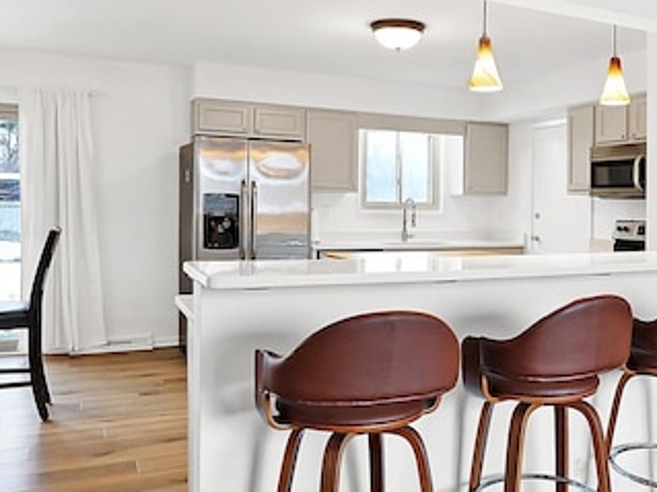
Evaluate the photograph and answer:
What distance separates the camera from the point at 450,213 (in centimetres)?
676

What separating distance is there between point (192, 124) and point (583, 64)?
312cm

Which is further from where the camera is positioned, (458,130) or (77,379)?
(458,130)

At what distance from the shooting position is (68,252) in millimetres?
5814

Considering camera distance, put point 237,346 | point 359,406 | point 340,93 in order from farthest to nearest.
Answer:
1. point 340,93
2. point 237,346
3. point 359,406

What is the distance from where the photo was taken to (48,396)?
440 cm

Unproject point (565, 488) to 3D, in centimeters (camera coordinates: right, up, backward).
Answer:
(82, -84, -235)

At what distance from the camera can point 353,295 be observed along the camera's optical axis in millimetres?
2198

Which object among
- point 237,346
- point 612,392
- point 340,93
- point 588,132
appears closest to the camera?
point 237,346

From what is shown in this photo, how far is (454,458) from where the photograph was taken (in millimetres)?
2365

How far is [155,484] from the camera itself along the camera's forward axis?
3.20 meters

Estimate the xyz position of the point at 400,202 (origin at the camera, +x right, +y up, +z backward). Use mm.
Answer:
(699, 414, -6626)

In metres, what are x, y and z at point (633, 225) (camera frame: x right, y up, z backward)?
(2.10, 0.14, -4.56)

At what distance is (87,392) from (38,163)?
195cm

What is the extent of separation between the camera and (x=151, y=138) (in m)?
6.06

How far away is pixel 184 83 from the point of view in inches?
239

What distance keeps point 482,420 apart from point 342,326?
2.53ft

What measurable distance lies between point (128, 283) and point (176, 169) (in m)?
1.00

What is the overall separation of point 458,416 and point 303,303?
2.24ft

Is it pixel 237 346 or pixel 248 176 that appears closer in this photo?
pixel 237 346

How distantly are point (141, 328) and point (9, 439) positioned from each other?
7.54 feet

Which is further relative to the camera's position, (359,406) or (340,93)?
(340,93)

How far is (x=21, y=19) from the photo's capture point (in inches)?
183
